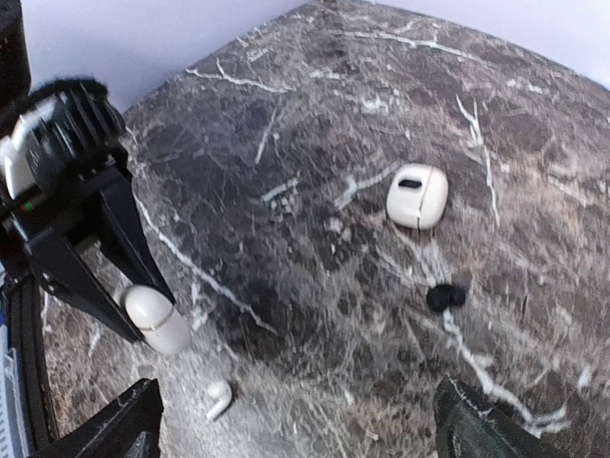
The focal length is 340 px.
The actual distance between pixel (568,274) and pixel (300,303) is close to 20 cm.
Pixel (407,388) is at a depth of 19 cm.
The distance from the camera to pixel (282,369) is 22 cm.
Measured from the camera, pixel (154,160) sits behind pixel (300,303) by 17 cm.
As the crow flies, pixel (254,361) to pixel (282,369) is 2 cm.
Straight-line distance, pixel (504,174) to pixel (154,160): 40 cm.
In this image, the depth of pixel (504,174) is roughly 26 cm.
